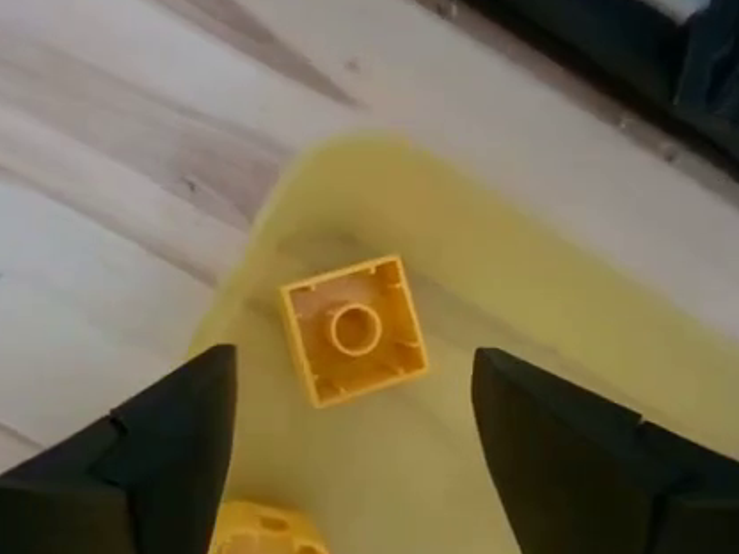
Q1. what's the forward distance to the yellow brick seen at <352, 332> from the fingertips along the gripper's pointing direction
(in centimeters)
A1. 4.2 centimeters

